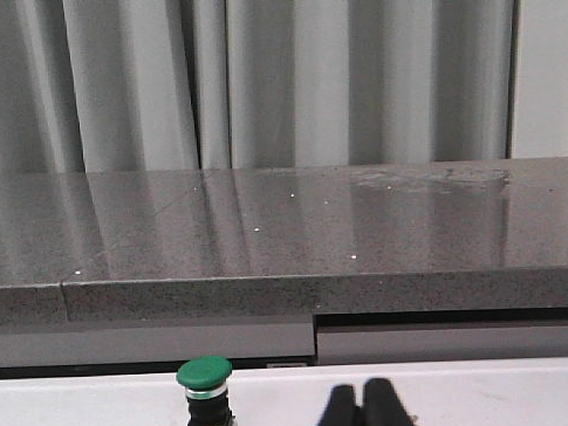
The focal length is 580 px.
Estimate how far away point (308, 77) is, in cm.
110.1
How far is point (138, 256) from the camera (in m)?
0.597
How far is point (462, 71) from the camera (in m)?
1.091
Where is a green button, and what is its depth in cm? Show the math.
Pixel: (204, 373)
Opposite edges: (177, 373), (231, 373)
Span in the image = 231 - 177 = 54 px
Physical span ~ 3.8 cm
Distance from the camera = focal length * physical span / span in the image = 580 * 3.8 / 54 = 40.8 cm
